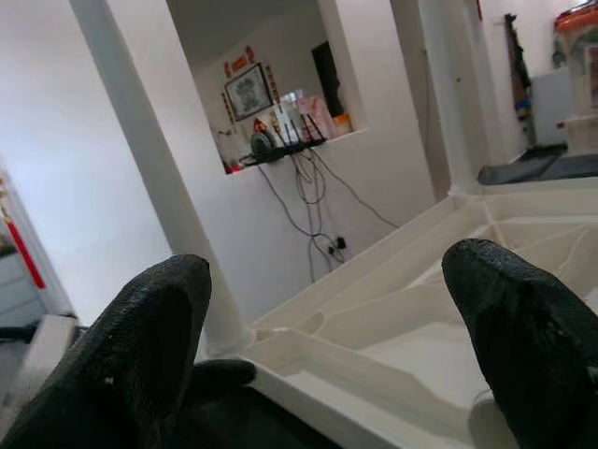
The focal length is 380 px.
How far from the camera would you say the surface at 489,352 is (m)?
0.080 m

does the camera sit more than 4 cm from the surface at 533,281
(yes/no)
yes

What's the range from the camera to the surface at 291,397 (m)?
0.290 m

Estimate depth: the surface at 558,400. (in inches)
2.5 in

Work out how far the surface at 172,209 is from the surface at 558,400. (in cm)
33.0 cm

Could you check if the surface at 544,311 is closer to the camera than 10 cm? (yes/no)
yes

